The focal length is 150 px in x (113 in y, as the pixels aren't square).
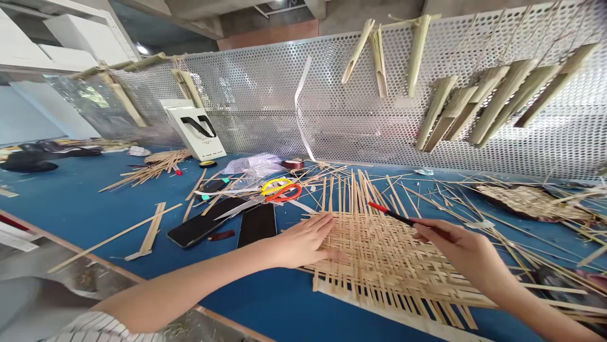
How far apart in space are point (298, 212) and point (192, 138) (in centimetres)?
61.2

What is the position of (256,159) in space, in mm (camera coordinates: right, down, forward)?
(-181, -53, 544)

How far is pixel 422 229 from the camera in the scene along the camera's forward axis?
246 millimetres

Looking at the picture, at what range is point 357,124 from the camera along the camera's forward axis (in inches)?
24.76

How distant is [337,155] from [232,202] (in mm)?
469

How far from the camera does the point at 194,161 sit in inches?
29.00

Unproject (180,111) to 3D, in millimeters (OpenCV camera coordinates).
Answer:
(-467, -290, 555)

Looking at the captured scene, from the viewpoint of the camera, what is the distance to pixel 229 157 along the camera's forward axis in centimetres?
77.6

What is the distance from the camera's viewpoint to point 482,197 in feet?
1.34

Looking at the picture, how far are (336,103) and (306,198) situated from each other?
1.628ft

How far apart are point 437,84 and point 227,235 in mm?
714

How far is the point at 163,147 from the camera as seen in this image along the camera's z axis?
1.06m

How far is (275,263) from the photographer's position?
219 mm

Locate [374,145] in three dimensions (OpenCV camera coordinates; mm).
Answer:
(290, -145, 637)

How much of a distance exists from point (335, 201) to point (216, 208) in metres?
0.31

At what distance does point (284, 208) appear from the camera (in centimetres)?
38.5

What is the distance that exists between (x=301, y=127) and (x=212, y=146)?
0.43 metres

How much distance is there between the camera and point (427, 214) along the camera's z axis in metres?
0.36
